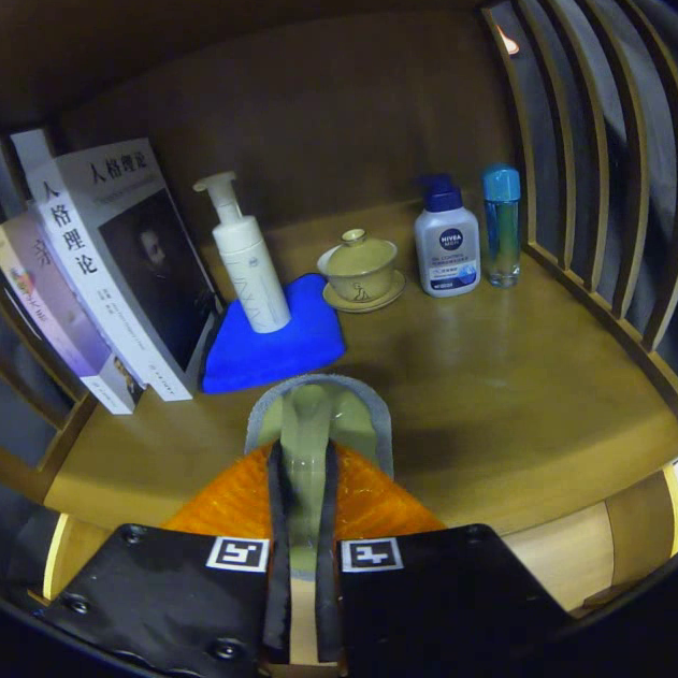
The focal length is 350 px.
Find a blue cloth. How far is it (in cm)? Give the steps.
Position in the image: (253, 359)
Opposite edges: (207, 356), (336, 313)
Size in pixels = √((336 - 207)² + (356 - 313)²) = 136 px
Physical size ≈ 12.9 cm
Depth = focal length · physical size / size in pixels = 350 · 12.9 / 136 = 33.2 cm
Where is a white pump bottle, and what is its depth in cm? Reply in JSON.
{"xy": [239, 235], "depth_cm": 29.4}
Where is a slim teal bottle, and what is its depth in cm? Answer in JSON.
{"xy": [501, 176], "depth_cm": 25.5}
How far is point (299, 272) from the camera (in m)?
0.419
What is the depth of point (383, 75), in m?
0.283
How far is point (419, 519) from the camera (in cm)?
7.8
